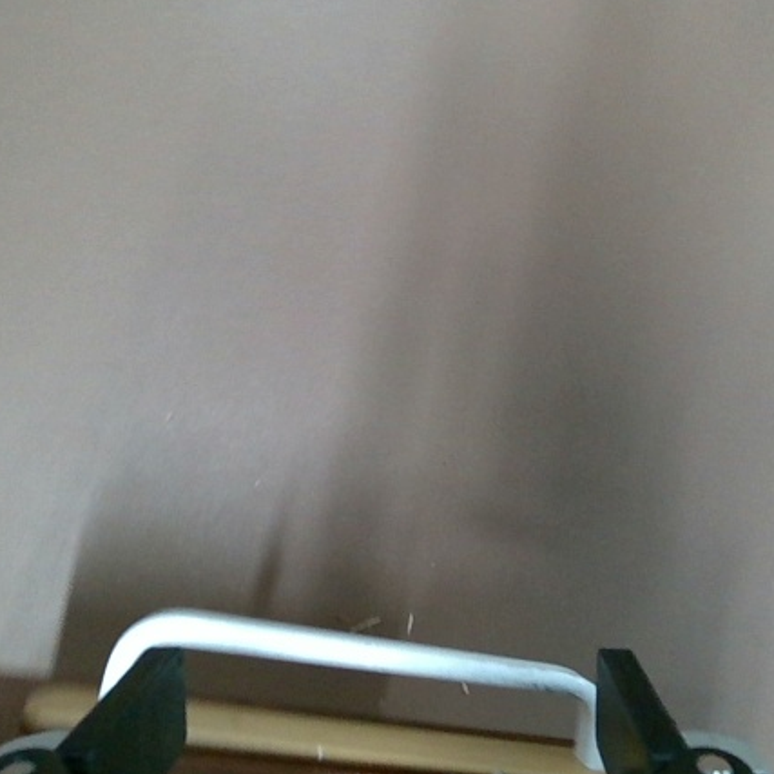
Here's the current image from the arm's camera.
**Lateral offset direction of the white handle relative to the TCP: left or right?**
Left, as far as I can tell.

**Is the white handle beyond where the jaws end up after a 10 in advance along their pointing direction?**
No

